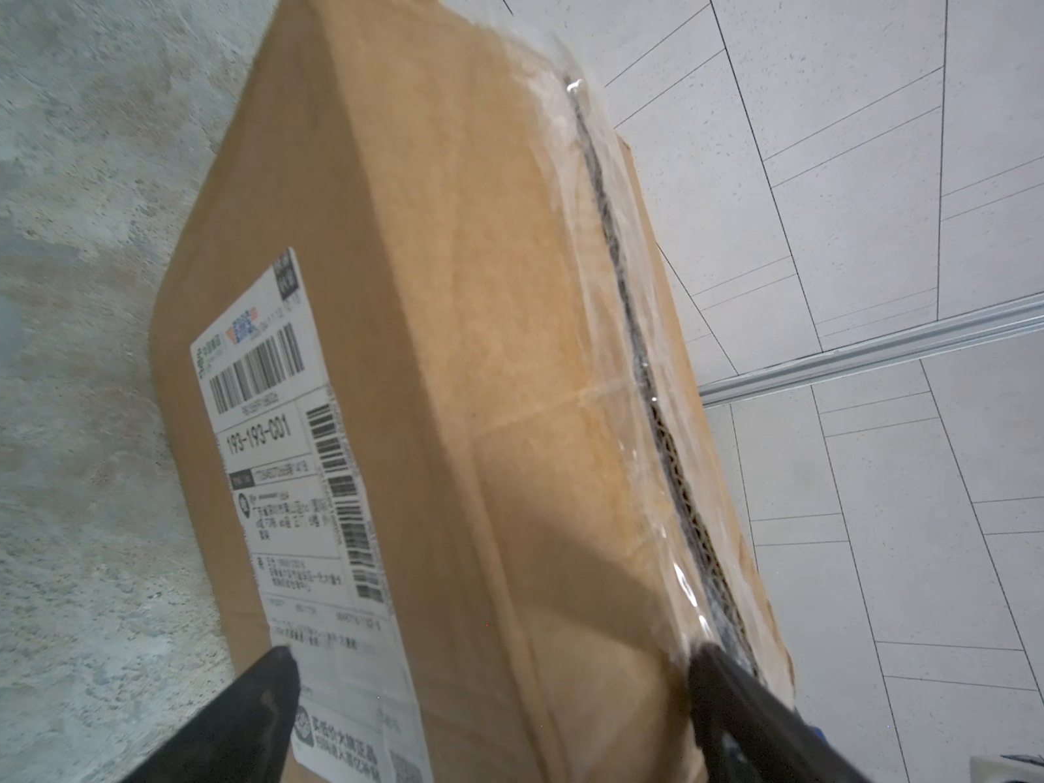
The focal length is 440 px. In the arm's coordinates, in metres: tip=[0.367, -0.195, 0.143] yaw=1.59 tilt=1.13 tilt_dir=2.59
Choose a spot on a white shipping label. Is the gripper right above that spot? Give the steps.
White shipping label: pixel (293, 474)
Where the gripper would land: (486, 671)
Offset right in the image ≈ -0.032 m
Offset up in the image ≈ 0.041 m
Image right, in the arm's axes = (cos(yaw), sin(yaw)) = (cos(1.59), sin(1.59)) = (-0.019, 1.000)
Image up, in the arm's axes = (-sin(yaw), cos(yaw)) = (-1.000, -0.019)
Move = offset right × image right + offset up × image up = -0.032 × (-0.019, 1.000) + 0.041 × (-1.000, -0.019) = (-0.040, -0.033) m
New position = tip + move = (0.367, -0.195) + (-0.040, -0.033) = (0.327, -0.228) m
Length of the move = √((-0.040)² + (-0.033)²) = 0.052 m
Lined up (within 0.02 m)? 0.052 ≥ 0.02, so no
